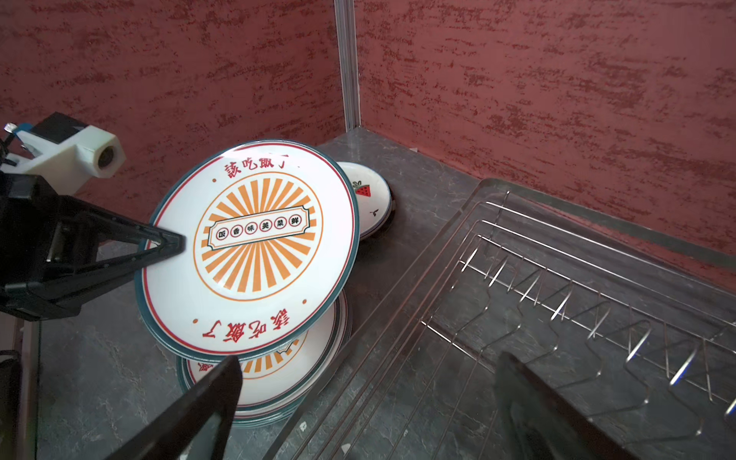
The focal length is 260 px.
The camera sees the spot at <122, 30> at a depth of 15.9 inches.
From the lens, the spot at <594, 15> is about 13.1 inches away.
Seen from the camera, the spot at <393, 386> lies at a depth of 11.2 inches.
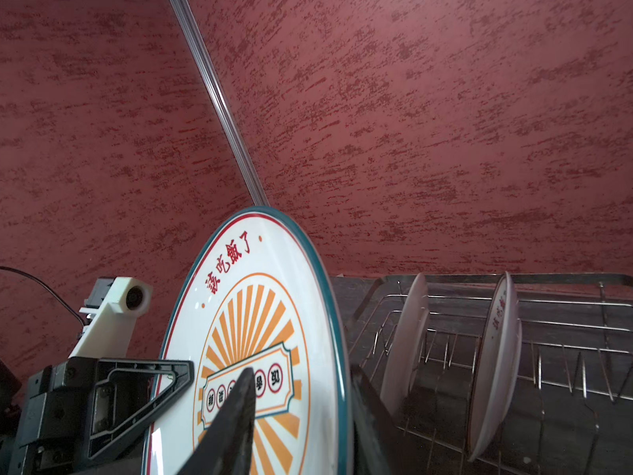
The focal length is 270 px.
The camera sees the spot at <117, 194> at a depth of 24.2 inches.
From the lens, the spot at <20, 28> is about 19.7 inches away.
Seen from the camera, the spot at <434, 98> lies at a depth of 18.5 inches.
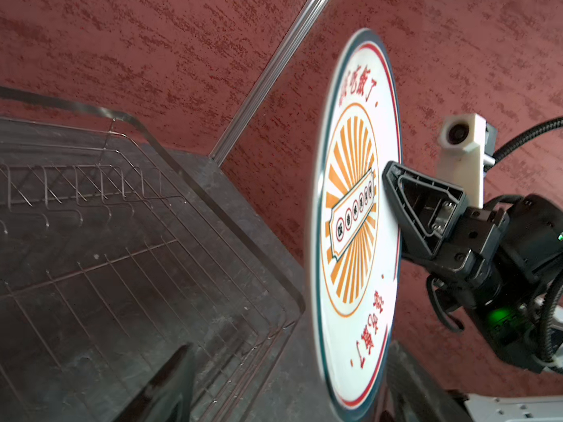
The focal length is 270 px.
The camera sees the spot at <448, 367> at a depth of 25.1 inches.
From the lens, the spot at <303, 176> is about 31.1 inches away.
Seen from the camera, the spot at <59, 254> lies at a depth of 13.1 inches.
